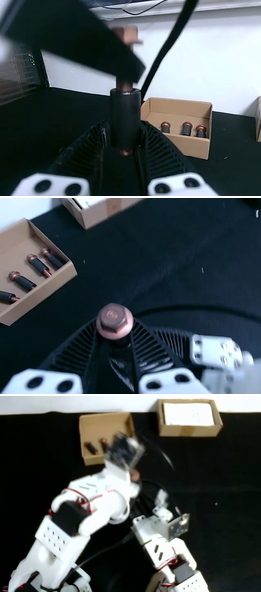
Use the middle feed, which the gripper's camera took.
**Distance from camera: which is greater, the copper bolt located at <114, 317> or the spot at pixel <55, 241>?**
the spot at pixel <55, 241>

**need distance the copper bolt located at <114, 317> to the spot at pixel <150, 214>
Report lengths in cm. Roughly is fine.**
32 cm

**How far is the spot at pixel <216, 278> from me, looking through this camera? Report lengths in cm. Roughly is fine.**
32 cm

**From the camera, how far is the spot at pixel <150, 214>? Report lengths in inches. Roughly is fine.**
15 in

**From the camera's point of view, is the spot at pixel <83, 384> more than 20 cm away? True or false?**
false

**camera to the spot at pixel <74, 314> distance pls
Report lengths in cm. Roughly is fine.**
28 cm

